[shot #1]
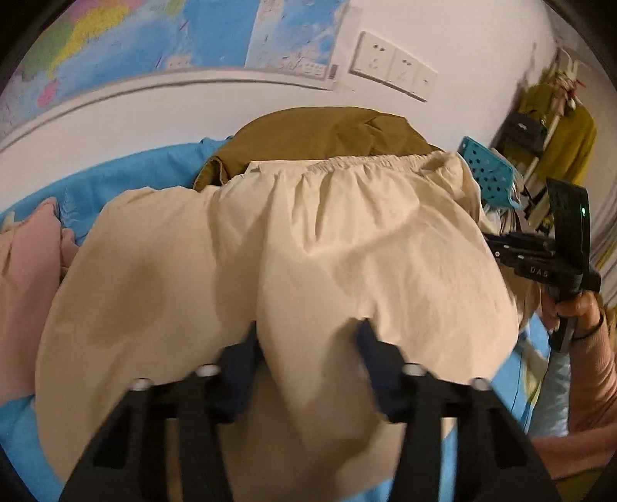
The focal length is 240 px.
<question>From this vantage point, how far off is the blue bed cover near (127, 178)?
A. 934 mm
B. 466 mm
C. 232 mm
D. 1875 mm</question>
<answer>C. 232 mm</answer>
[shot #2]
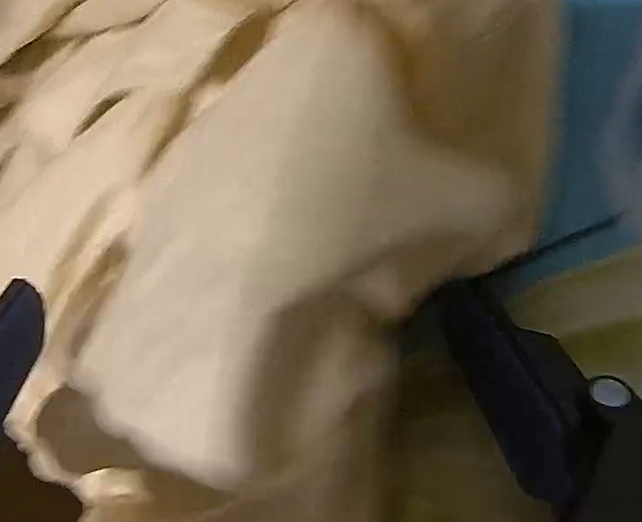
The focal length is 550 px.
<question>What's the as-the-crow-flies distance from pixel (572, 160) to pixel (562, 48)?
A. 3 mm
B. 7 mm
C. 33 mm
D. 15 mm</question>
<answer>C. 33 mm</answer>
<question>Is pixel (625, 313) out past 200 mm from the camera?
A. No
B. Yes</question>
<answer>A. No</answer>
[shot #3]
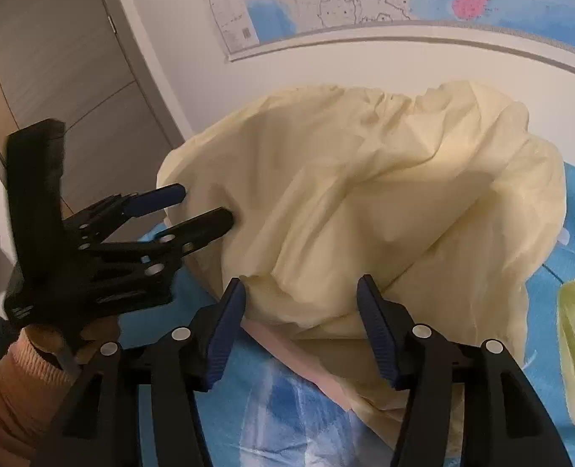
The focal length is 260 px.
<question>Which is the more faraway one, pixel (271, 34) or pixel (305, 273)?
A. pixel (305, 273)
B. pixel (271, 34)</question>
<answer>B. pixel (271, 34)</answer>
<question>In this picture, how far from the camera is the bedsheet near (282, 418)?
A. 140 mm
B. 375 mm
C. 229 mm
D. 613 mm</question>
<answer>A. 140 mm</answer>
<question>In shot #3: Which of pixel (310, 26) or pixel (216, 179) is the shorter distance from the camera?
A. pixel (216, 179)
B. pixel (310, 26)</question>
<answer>A. pixel (216, 179)</answer>
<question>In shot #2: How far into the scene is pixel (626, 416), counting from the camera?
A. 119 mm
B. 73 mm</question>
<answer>B. 73 mm</answer>
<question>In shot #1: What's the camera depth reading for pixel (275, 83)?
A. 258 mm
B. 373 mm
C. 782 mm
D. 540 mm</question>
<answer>A. 258 mm</answer>
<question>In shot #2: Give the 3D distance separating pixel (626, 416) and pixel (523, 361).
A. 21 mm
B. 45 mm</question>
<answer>A. 21 mm</answer>
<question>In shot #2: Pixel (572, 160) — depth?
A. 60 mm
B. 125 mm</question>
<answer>B. 125 mm</answer>
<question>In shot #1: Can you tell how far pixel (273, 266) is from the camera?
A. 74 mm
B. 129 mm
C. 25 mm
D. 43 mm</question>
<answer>B. 129 mm</answer>
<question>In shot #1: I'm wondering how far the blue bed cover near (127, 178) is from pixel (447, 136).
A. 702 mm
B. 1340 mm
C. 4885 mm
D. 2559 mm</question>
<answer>A. 702 mm</answer>
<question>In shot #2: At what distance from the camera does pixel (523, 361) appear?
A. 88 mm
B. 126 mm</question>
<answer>A. 88 mm</answer>
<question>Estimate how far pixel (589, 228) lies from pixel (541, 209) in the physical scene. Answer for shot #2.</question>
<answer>13 mm.</answer>
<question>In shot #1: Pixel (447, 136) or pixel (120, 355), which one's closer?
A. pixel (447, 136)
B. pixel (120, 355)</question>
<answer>B. pixel (120, 355)</answer>
